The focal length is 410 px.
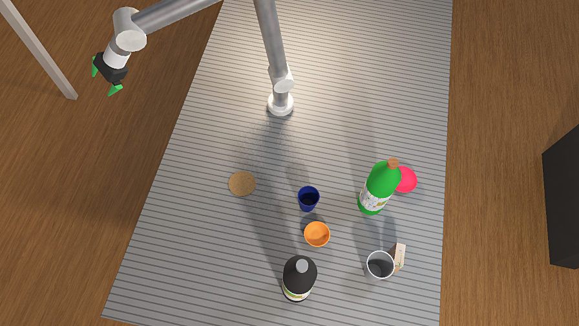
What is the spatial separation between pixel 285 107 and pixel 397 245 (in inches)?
24.97

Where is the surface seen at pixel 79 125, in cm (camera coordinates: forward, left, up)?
(244.5, 124.3, 22.3)

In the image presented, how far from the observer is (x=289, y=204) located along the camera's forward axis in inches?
55.05

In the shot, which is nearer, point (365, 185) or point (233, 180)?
point (365, 185)

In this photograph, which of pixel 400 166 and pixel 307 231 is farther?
pixel 400 166

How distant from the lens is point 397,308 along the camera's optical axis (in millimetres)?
1259

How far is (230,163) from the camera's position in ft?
4.78

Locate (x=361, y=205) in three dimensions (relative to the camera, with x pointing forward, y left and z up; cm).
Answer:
(136.6, -23.8, -14.0)

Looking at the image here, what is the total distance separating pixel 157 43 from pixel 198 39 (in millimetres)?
268

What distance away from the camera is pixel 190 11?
1032mm

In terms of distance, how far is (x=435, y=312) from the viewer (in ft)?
4.12

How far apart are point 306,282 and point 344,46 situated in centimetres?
105.3

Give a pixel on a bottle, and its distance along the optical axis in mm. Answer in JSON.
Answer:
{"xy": [379, 186], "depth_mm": 1188}

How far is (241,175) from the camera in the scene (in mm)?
1435

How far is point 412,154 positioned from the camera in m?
1.50

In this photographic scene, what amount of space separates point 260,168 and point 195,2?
61.7 centimetres

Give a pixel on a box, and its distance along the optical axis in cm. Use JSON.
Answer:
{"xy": [398, 255], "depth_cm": 123.9}

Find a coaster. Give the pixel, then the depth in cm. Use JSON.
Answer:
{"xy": [242, 184], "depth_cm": 142.1}

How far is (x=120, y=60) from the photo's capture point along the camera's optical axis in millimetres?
1107
